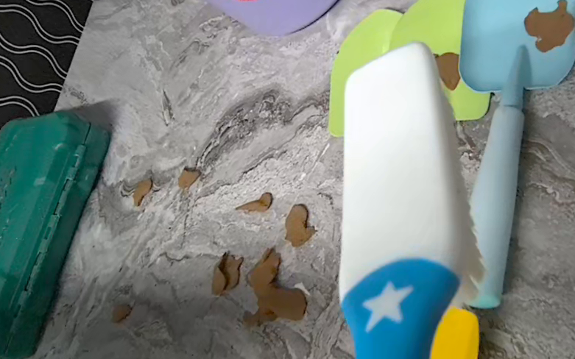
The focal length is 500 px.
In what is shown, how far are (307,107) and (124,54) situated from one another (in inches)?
14.35

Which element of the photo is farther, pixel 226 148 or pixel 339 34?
pixel 226 148

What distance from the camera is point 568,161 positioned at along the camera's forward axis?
239mm

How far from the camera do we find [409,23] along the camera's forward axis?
0.329 meters

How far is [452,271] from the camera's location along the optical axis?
109mm

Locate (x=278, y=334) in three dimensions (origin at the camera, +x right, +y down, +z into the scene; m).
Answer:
(-0.003, 0.097, 0.344)

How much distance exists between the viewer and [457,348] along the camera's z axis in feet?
0.770

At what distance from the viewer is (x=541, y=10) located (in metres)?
0.271

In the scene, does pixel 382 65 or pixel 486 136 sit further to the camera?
pixel 486 136

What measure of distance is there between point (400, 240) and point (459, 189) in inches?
0.86

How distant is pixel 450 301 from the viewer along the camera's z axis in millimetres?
107

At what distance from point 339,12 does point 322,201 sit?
157 millimetres

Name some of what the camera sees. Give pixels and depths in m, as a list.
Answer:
- brush (402, 160): 0.135 m

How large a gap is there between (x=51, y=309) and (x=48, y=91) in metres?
0.385

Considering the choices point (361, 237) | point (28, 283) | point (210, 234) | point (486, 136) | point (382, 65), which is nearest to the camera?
point (361, 237)

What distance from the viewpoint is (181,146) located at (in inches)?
20.06

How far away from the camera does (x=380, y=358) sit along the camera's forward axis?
0.322 feet

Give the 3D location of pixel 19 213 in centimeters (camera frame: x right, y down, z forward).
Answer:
(-26.4, 3.2, 57.3)
